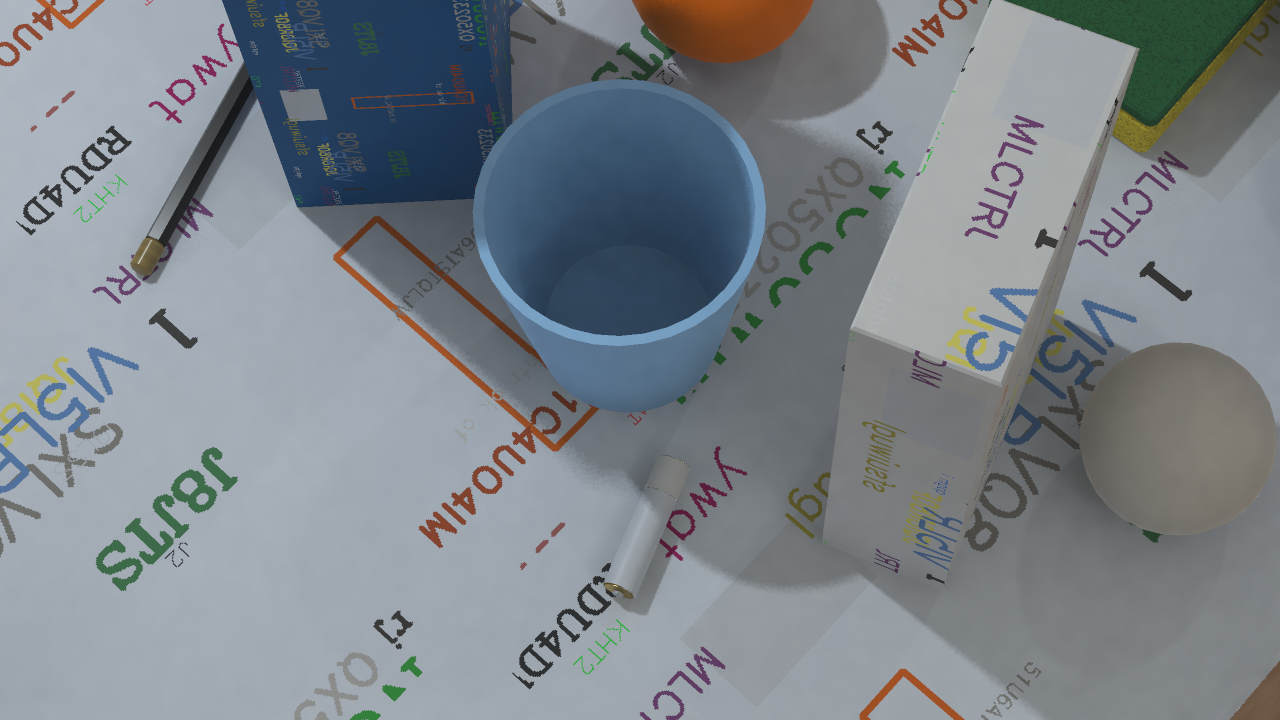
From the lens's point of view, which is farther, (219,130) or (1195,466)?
(219,130)

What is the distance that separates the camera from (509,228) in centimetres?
74.6

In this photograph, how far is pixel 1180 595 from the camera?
0.760 metres

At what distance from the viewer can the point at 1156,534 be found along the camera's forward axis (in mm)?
767

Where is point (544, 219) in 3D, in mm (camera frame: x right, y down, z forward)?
(-29, -43, 768)

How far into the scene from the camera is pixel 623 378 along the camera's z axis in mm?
740

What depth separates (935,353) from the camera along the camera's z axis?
23.81 inches

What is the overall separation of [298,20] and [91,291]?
5.90 inches

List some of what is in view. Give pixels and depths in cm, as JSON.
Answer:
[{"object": "box", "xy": [969, 287], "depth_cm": 61.1}, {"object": "ball", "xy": [1178, 438], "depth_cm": 72.0}]

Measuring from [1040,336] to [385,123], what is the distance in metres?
0.205

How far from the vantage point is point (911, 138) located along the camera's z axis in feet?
2.683

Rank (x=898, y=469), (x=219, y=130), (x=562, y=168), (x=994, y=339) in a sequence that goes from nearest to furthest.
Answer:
1. (x=994, y=339)
2. (x=898, y=469)
3. (x=562, y=168)
4. (x=219, y=130)

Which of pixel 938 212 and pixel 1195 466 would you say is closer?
pixel 938 212

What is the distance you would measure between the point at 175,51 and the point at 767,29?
19.8 centimetres

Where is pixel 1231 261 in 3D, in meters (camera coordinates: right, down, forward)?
(0.186, -0.031, 0.799)

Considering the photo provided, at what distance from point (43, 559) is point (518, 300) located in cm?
18.0

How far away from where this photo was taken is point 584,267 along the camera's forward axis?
80.0 cm

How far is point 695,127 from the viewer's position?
2.410ft
